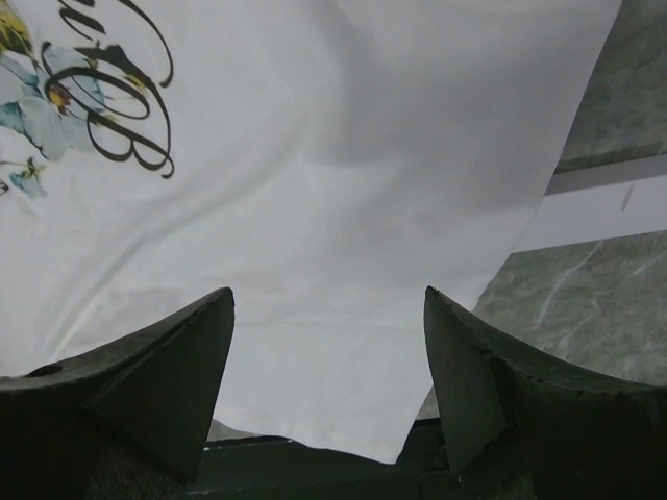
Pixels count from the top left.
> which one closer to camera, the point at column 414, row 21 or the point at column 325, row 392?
The point at column 414, row 21.
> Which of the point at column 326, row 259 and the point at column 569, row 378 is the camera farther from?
The point at column 326, row 259.
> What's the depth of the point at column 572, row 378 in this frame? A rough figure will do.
71 mm.
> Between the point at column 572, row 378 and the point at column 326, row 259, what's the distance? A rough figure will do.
168 mm.
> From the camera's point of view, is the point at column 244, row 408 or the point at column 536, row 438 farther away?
The point at column 244, row 408.
